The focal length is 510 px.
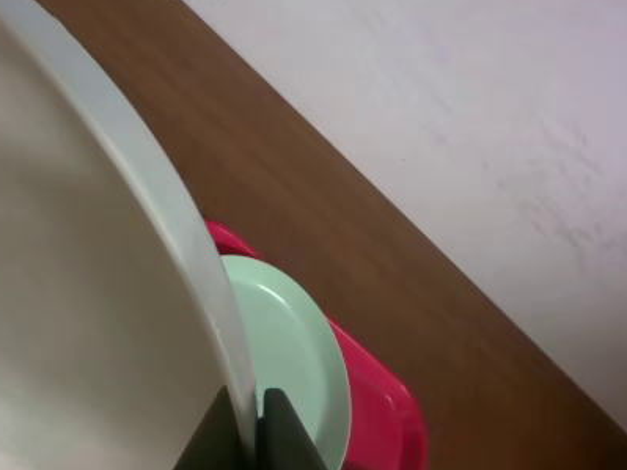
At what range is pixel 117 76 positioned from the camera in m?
0.413

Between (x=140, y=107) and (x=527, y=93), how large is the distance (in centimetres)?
37.0

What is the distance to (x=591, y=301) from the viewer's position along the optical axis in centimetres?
70.0

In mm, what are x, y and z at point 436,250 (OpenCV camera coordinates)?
(156, 20, 687)

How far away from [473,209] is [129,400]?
0.581m

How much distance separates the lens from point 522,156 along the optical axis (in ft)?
1.877

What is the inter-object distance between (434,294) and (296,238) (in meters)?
0.225

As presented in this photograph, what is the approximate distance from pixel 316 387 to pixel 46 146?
1.218ft

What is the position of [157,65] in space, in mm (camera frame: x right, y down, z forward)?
(-144, -157, 455)

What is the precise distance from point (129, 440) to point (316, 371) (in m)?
0.326

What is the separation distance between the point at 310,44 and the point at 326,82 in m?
0.045

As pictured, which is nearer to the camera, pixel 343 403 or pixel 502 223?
pixel 343 403

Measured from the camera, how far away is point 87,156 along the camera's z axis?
0.080 m

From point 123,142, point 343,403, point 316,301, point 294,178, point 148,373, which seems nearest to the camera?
point 123,142

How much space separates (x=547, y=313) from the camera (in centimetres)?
73.3

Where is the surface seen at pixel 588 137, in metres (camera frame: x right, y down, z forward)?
(0.272, -0.098, 0.542)

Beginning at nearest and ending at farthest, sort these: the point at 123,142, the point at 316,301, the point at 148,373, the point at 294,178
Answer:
the point at 123,142 → the point at 148,373 → the point at 316,301 → the point at 294,178

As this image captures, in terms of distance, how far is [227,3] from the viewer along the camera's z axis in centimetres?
51.3

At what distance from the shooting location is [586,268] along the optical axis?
0.663m

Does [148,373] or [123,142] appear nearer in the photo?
[123,142]

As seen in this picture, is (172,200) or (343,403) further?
(343,403)

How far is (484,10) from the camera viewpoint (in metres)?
0.475

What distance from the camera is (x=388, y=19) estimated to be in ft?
1.629
